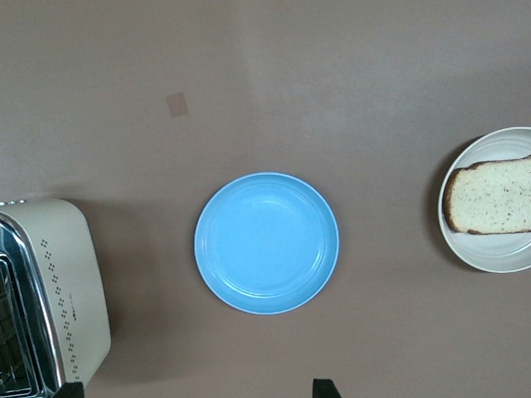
1. For the toaster to be kept by the crop, which half of the frame should be trimmed off, left or right?
right
2. In a sideways sweep starting at the far right edge of the camera view, does the gripper line up with the toaster before or after its current spot?
after
